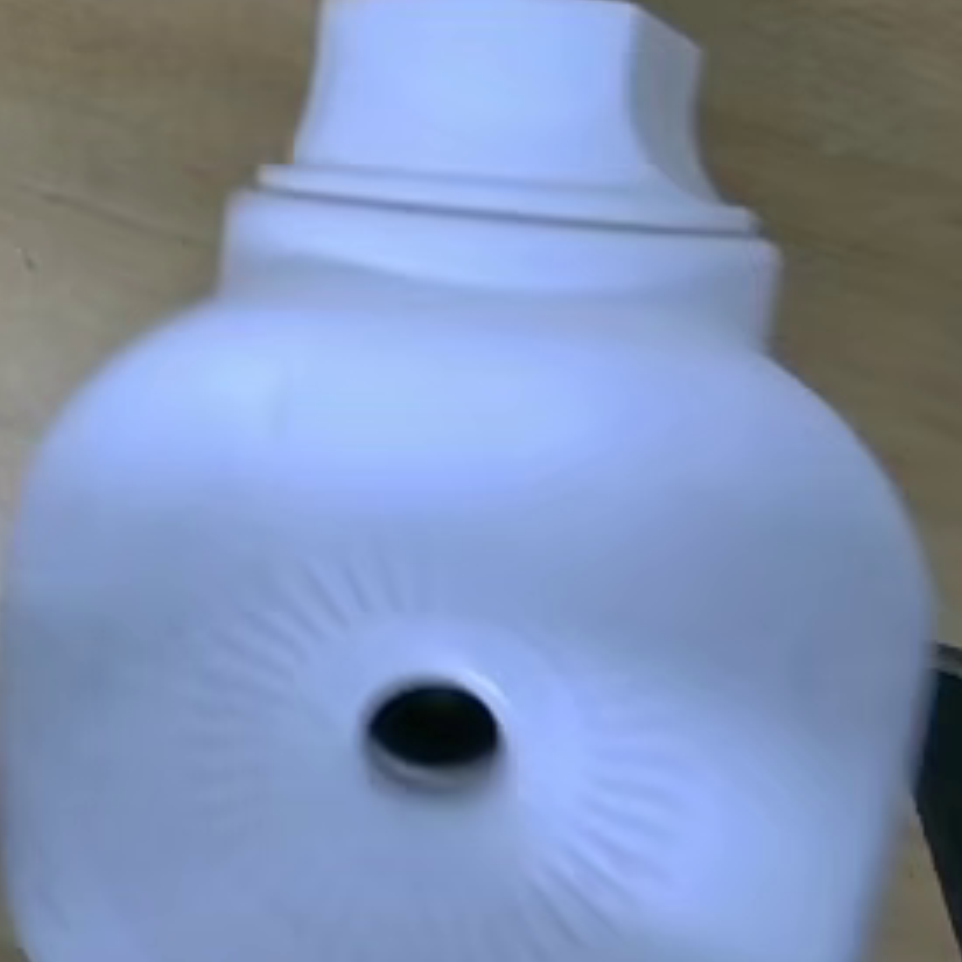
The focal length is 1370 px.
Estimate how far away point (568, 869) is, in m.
0.080
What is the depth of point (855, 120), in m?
0.113
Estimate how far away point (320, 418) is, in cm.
7.7
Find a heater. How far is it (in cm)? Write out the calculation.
Position in the image: (470, 876)
Edges: (110, 365), (912, 530)
Apparent size = sqrt((912 - 110)^2 + (530 - 365)^2) = 819 px
Actual size: about 4.8 cm
Depth = focal length * actual size / apparent size = 1370 * 4.8 / 819 = 8.0 cm
